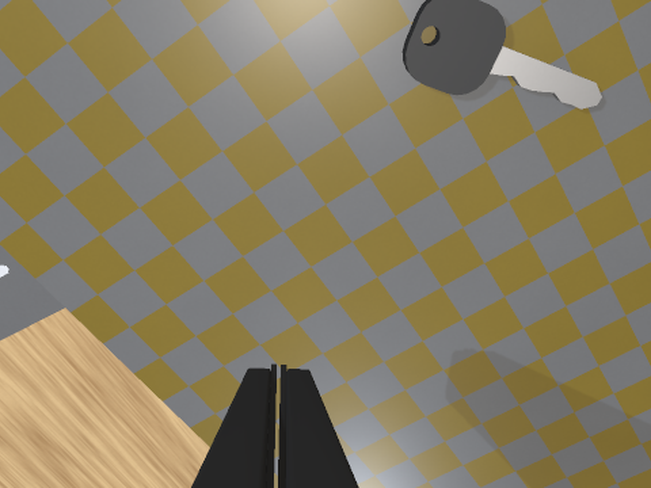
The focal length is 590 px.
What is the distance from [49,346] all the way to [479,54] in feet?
0.43

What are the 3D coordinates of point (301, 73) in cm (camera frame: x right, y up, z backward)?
(-0.5, 3.8, -12.9)

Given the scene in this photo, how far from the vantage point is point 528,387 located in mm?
175

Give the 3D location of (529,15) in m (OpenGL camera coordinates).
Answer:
(0.044, 0.049, -0.128)

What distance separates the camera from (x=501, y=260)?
6.10 inches

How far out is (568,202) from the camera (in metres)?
0.15

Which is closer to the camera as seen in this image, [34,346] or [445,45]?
[445,45]

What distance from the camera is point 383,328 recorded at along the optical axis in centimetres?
16.2

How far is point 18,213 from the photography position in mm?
138

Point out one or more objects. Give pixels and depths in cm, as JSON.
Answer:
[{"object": "key", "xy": [482, 54], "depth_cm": 12.7}]

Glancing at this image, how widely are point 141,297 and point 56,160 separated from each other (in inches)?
1.60

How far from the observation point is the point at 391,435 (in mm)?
180

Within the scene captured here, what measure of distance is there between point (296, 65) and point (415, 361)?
8.8 cm

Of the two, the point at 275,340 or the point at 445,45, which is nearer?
the point at 445,45

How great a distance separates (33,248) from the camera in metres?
0.14

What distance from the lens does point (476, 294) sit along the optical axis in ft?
0.52

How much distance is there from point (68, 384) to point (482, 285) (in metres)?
0.12
